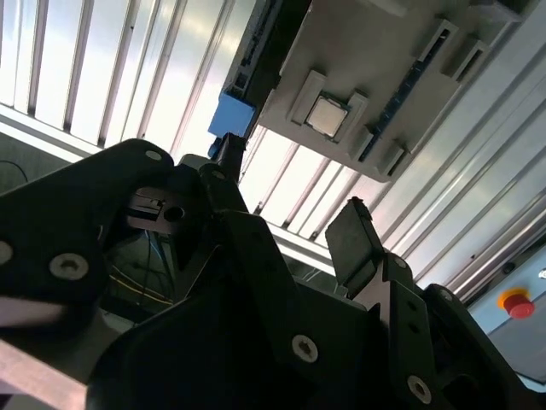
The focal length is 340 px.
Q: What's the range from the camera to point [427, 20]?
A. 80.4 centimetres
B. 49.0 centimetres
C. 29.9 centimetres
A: C.
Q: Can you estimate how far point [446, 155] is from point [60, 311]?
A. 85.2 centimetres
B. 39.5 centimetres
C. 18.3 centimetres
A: B.
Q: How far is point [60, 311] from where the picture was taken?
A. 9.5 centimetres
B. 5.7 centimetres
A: B.
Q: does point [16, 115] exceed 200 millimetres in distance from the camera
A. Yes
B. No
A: A.
